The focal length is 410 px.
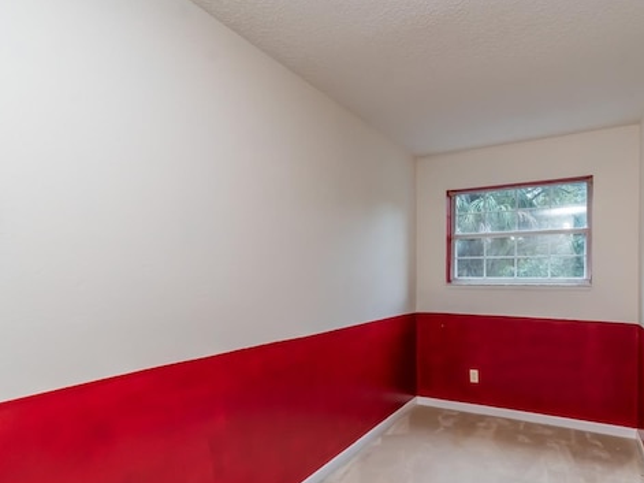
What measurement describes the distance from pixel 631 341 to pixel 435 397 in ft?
5.44

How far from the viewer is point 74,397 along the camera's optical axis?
4.45ft

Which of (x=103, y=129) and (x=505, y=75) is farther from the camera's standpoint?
(x=505, y=75)

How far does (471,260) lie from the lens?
3658 millimetres

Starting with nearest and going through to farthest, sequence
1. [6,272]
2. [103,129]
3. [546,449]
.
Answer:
[6,272], [103,129], [546,449]

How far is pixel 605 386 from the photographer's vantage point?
9.66 ft

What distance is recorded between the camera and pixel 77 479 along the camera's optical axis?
1.36m

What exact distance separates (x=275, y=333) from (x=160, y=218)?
85 cm

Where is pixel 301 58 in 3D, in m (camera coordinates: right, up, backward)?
(-0.10, 0.95, -2.20)

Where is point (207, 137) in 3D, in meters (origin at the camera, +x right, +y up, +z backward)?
(-0.48, 0.44, -1.83)

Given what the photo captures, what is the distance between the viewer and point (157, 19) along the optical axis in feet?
5.47

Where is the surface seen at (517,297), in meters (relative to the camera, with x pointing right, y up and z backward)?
(1.67, -0.48, -3.33)

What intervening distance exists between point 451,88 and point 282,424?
7.09 feet

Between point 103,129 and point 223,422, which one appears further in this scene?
point 223,422

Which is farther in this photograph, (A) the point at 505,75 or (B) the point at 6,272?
(A) the point at 505,75

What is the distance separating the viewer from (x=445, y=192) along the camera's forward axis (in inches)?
147

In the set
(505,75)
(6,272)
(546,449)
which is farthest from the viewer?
(546,449)

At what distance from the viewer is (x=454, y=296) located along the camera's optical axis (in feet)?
11.9

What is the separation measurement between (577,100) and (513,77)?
617 millimetres

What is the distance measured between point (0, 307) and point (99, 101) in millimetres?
711

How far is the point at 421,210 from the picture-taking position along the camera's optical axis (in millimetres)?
3853

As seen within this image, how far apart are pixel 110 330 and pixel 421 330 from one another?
289 cm

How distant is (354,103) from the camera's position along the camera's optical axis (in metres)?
2.74
